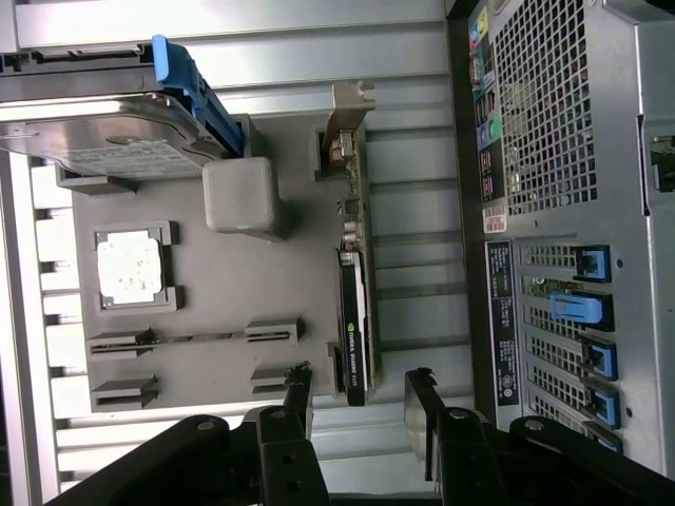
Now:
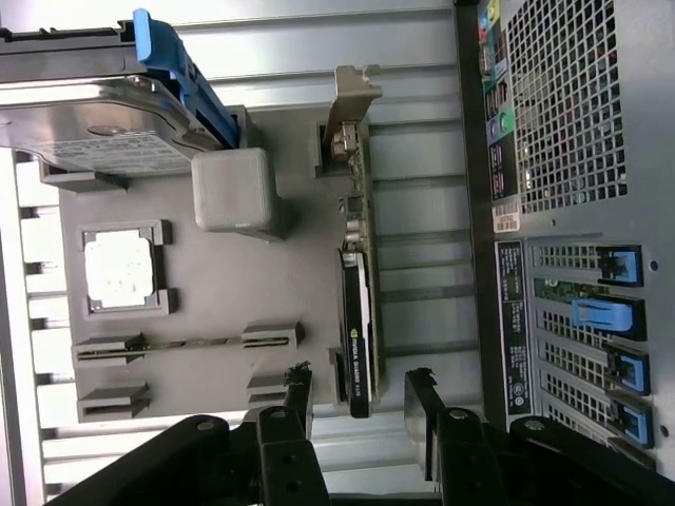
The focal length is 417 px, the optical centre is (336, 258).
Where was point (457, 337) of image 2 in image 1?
[449, 332]
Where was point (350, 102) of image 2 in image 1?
[347, 113]
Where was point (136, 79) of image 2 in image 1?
[153, 96]
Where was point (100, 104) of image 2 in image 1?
[120, 118]
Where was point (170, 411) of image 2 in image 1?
[177, 402]
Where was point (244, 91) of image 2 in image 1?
[247, 98]
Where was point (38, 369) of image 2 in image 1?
[52, 362]
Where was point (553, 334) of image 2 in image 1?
[538, 329]
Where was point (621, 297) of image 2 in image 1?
[593, 292]
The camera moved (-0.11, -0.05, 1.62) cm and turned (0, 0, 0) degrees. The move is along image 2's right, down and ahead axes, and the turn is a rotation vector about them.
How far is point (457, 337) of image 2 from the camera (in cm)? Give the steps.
Same point in image 1: (449, 332)
Lens distortion: small
Corrected for the turn = (449, 332) rotated by (0, 0, 0) degrees = (449, 332)
Parallax in x = 449 − 457 = -8 px, too small to triangulate
Depth by eye ≈ 29.9 cm
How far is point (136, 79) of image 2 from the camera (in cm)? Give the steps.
Same point in image 1: (153, 96)
Lens distortion: small
Corrected for the turn = (153, 96) rotated by (0, 0, 0) degrees = (153, 96)
Parallax in x = 153 − 136 = 17 px
Pixels from centre = 153 − 336 = -183 px
Depth = (focal length × move right − pixels from centre × move ahead) ÷ parallax = (417 × (-0.11) − (-183) × 1.62) ÷ 17 = (-45.87 − (-296.46)) ÷ 17 = 250.59 ÷ 17 = 14.7 cm
